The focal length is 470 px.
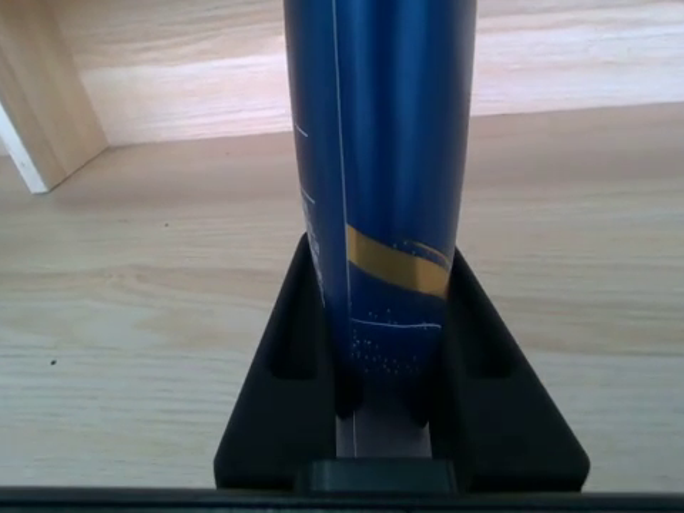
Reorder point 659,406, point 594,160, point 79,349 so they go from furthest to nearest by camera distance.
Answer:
point 594,160 → point 79,349 → point 659,406

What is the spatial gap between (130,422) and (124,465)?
0.021 m

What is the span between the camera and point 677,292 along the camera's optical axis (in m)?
0.230

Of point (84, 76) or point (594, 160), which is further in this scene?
point (84, 76)

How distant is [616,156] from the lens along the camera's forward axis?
1.112ft

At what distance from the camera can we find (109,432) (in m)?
0.204

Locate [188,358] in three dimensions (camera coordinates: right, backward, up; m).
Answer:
(-0.077, -0.235, -0.052)

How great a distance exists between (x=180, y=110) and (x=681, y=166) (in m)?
0.430

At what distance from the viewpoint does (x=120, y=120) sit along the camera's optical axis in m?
0.491

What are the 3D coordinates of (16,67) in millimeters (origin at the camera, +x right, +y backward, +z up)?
(-281, -405, 163)

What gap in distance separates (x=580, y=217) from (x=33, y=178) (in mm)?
450

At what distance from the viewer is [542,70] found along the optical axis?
0.395m

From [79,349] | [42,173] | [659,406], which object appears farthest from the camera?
[42,173]

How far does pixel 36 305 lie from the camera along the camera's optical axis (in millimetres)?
287

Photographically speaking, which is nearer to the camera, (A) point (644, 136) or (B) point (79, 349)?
(B) point (79, 349)

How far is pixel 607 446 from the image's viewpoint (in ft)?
0.568

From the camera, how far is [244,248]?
30.9cm

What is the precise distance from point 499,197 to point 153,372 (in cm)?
23.8

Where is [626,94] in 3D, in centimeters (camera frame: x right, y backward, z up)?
(24.2, -40.0, 13.8)

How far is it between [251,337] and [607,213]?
22.5cm

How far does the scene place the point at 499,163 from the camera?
0.354m

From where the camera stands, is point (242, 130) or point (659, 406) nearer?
point (659, 406)

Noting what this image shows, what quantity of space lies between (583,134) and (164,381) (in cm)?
34.9
